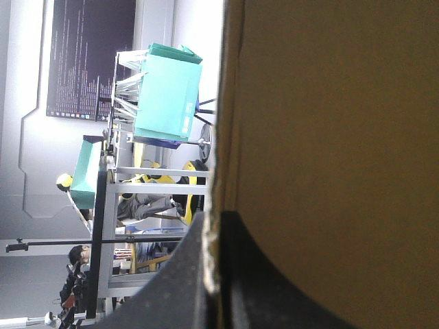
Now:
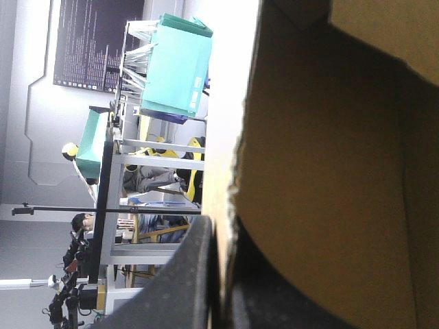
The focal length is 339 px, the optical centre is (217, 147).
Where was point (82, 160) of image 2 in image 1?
[76, 191]
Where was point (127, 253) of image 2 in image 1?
[125, 284]
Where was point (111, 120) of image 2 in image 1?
[105, 148]
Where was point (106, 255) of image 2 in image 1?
[104, 287]
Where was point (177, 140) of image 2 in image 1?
[172, 164]
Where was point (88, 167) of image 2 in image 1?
[82, 198]
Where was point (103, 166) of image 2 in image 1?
[98, 196]
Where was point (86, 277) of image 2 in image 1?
[84, 312]
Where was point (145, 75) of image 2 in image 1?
[137, 103]
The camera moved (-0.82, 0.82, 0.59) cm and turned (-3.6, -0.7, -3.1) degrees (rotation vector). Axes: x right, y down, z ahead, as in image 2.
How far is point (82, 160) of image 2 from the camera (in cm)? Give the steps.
In image 1: (76, 191)
Lens distortion: small
With the camera's turn undone = (76, 191) rotated by (3.6, 0.7, 3.1) degrees = (80, 162)
Parallax in x = 80 − 82 = -2 px, too small to triangulate
Depth by eye ≈ 123.0 cm
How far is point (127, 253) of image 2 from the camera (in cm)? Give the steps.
In image 1: (125, 284)
Lens distortion: small
With the camera's turn undone = (125, 284) rotated by (3.6, 0.7, 3.1) degrees = (125, 255)
Parallax in x = 125 − 127 = -2 px, too small to triangulate
Depth by eye ≈ 127.5 cm
